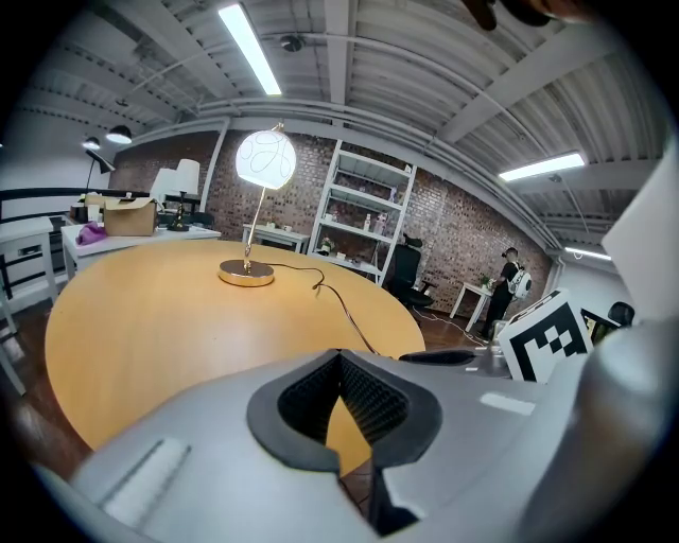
Depth to the spot at (470,290), please. Roughly is fine.
Answer: ~2.5 m
From the camera's point of view, is the spot at (335,285) or the spot at (418,160) farther away?
Answer: the spot at (418,160)
what depth is the spot at (364,151) at
Roughly is fine.
Answer: ~2.2 m
Please tell me the depth of the spot at (280,200) as seen from the camera. Roughly is fine.
Answer: ~2.4 m
Looking at this photo, what's the depth of the spot at (435,174)? Roughly is fine.
Answer: ~2.2 m
The spot at (425,215) is how far from the camera? Roughly is fine.
Answer: ~2.4 m
